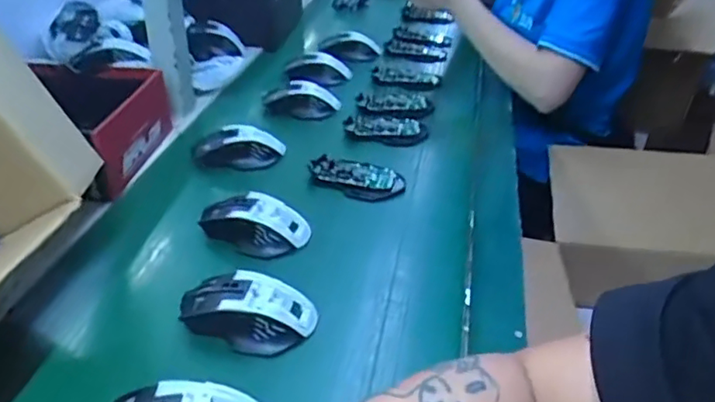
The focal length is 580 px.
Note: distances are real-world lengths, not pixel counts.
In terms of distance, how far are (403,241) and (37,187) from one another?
34.8 cm

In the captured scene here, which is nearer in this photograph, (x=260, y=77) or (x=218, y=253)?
(x=218, y=253)

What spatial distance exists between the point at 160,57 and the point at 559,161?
23.15 inches

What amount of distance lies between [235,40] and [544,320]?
0.70 m

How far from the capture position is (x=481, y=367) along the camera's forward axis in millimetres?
345

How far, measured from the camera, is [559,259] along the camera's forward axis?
0.84 m

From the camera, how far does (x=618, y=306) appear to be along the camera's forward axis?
31.4 cm

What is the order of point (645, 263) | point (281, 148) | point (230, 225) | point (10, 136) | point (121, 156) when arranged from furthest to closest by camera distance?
point (645, 263)
point (281, 148)
point (121, 156)
point (230, 225)
point (10, 136)

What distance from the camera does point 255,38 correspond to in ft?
3.88

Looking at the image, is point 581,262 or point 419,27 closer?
point 581,262

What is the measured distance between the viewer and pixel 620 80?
99.5cm

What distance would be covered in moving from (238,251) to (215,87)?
1.263 ft

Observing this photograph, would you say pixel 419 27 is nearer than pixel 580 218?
No

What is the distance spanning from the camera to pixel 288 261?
0.59 m

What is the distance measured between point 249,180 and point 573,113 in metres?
0.56

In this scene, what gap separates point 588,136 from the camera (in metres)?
1.05

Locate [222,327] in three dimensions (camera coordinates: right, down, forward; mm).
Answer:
(-112, 105, 483)

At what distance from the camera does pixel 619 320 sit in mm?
308

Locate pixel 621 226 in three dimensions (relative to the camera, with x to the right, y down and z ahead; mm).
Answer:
(441, 42, 972)

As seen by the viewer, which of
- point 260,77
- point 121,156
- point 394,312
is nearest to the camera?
point 394,312

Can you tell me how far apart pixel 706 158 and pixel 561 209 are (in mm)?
231

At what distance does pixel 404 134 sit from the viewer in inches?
31.47

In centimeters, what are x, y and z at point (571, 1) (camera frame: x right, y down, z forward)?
(29.8, -27.8, 80.9)
